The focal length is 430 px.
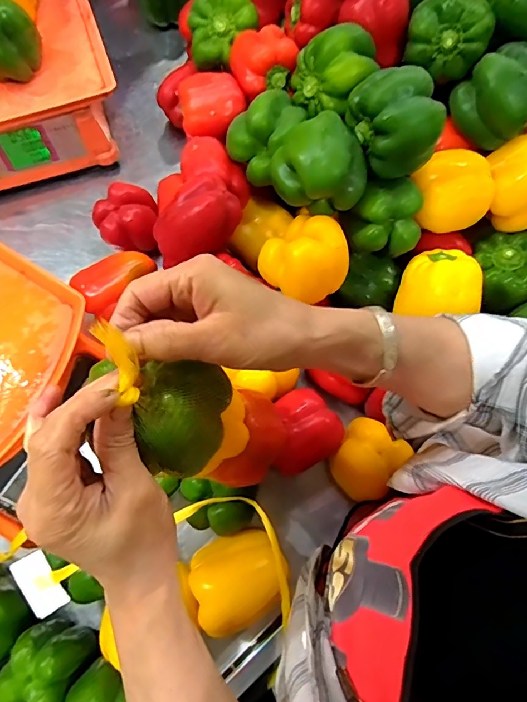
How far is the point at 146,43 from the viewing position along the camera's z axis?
2.479 feet

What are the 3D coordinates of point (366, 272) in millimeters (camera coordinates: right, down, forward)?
(125, -95, 520)

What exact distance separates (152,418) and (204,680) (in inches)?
6.49

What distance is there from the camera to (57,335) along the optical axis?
1.566 ft

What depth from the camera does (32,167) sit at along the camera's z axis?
627 mm

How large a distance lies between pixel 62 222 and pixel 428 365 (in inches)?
23.02

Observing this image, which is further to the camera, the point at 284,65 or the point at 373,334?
the point at 284,65

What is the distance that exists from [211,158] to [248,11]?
22.5 centimetres

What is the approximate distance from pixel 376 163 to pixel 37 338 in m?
0.41

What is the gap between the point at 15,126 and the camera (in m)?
0.58

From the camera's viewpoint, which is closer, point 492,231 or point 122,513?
point 122,513

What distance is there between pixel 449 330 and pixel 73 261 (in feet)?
1.76

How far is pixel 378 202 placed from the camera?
0.45 metres

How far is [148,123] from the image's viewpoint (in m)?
0.69

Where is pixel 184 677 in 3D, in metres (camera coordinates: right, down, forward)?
(-0.046, 0.189, 0.248)

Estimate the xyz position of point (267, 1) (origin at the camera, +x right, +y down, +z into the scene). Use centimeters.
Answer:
(0.5, -52.1, 64.0)

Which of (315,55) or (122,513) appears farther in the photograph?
(315,55)

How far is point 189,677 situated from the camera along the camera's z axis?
25.1cm

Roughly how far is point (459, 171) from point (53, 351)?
0.50 m

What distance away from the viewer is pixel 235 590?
43.1 centimetres

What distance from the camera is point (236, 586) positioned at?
43.3 cm

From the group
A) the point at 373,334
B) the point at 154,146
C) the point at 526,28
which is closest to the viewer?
the point at 373,334

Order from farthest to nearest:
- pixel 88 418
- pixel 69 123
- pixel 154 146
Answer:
pixel 154 146
pixel 69 123
pixel 88 418
